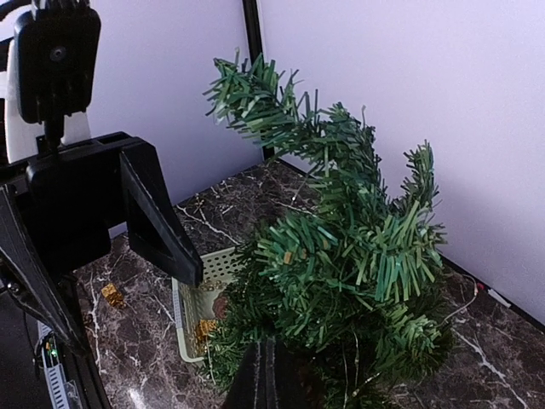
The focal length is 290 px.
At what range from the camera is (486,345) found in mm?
387

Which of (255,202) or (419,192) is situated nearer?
(419,192)

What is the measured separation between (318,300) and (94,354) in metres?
0.55

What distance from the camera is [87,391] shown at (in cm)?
39.9

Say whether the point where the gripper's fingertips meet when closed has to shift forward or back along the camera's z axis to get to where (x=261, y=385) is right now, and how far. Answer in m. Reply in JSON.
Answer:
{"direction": "back", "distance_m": 0.028}

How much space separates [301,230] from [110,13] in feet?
2.30

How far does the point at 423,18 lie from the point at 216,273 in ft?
2.05

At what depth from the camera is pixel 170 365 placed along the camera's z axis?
0.45 m

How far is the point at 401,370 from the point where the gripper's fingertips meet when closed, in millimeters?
81

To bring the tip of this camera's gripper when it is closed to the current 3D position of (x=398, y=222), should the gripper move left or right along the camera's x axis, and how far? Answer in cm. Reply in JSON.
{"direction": "right", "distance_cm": 5.4}

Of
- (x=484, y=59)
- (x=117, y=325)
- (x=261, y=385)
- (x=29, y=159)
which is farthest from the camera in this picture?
(x=117, y=325)

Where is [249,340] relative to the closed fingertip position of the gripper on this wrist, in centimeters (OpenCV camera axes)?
(-0.9, 2.9, 7.0)

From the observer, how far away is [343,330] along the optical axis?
0.15m

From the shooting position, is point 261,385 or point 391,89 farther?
point 391,89

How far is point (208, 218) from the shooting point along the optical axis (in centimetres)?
76.1

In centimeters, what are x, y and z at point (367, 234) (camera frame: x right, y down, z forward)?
(4.7, 1.4, 12.9)

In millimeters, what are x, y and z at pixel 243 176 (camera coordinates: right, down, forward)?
(-64, -88, 898)

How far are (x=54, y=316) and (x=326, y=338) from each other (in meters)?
0.13

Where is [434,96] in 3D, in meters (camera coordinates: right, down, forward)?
(0.313, -0.200, 0.450)

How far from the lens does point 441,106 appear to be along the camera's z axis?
0.45 meters

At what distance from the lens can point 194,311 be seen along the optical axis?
20.78 inches

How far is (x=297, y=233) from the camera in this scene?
0.411ft

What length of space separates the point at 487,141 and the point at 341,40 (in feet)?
1.22

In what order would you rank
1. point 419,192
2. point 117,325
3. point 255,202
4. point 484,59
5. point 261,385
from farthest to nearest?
point 255,202 > point 117,325 > point 484,59 > point 419,192 > point 261,385

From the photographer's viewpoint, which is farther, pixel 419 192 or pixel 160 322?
pixel 160 322

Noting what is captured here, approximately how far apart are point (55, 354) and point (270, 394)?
2.144 feet

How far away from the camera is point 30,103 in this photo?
8.7cm
